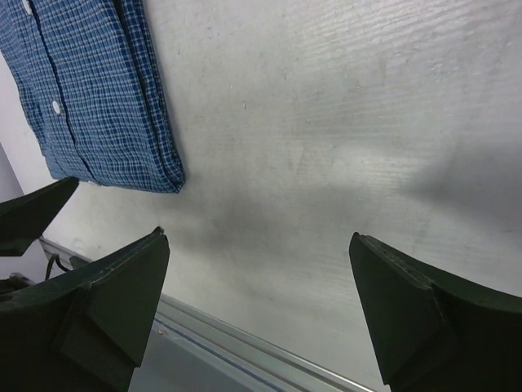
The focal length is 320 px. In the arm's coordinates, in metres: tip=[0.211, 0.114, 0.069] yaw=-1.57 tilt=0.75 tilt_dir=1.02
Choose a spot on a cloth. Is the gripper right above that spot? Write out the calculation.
Cloth: pixel (80, 59)
Going straight down, the gripper lands at: (327, 181)
Gap right in the image: about -0.225 m
Gap up in the image: about 0.058 m
Image right, in the arm's axes = (cos(yaw), sin(yaw)) = (cos(-1.57), sin(-1.57)) = (0.001, -1.000)
Image up, in the arm's axes = (-sin(yaw), cos(yaw)) = (1.000, 0.001)
Move = gap right * image right + gap up * image up = -0.225 * (0.001, -1.000) + 0.058 * (1.000, 0.001) = (0.058, 0.225) m
New position = tip + move = (0.211, 0.114) + (0.058, 0.225) = (0.269, 0.339) m
Length of the move = sqrt(0.058^2 + 0.225^2) = 0.232 m
Lined up (within 0.02 m)? 0.232 >= 0.02, so no
